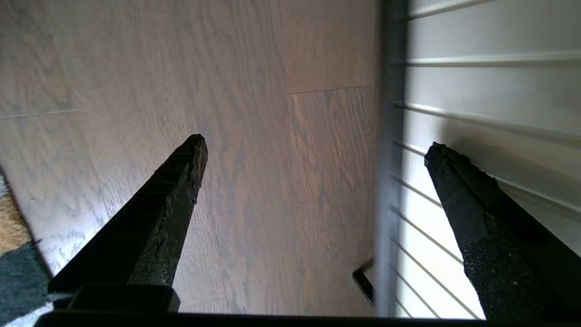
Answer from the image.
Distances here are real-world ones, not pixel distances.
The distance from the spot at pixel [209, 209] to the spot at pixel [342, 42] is 30.2 cm.
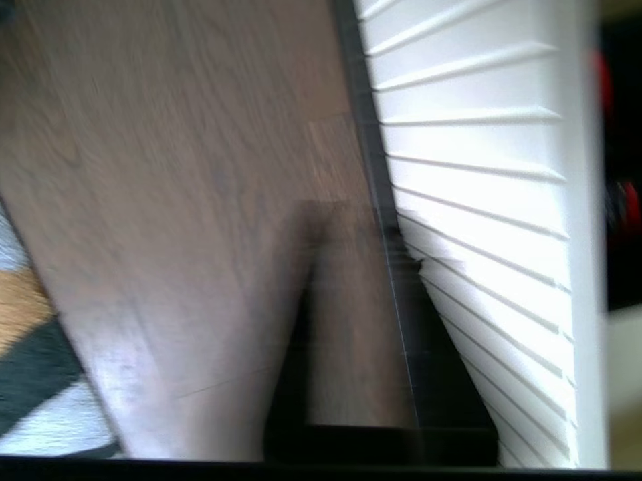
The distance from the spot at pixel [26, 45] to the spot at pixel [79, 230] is 20.3 cm.
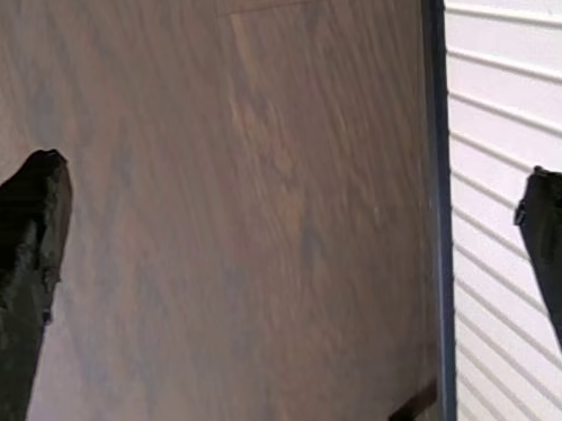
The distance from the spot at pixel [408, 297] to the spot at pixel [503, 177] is 22.8 cm.
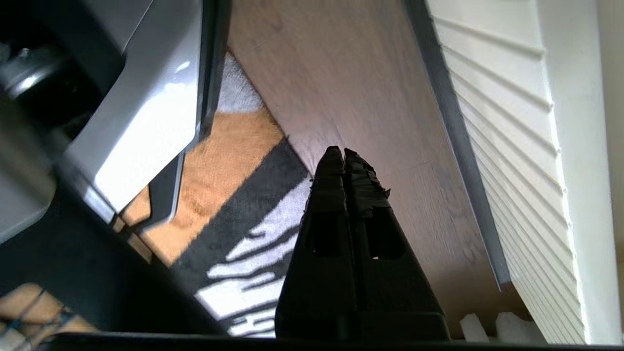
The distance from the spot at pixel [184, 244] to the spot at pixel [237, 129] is 27.1 cm.
